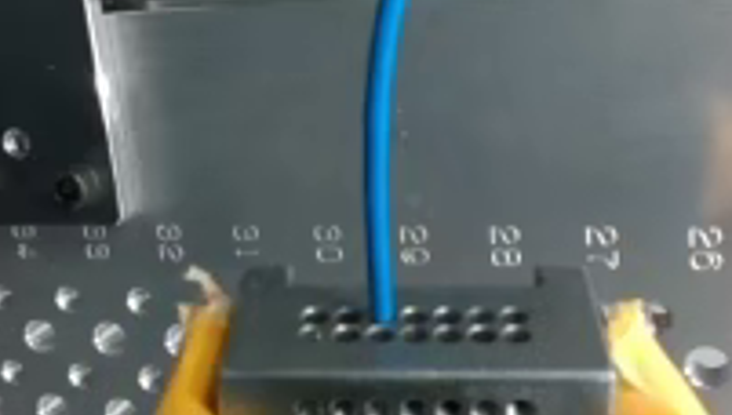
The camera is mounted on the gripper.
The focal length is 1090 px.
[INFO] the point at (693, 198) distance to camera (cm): 21
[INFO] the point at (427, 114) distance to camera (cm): 22
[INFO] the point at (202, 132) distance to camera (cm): 24
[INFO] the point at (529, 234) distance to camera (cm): 22
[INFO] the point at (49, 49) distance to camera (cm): 25
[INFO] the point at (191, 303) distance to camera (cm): 26
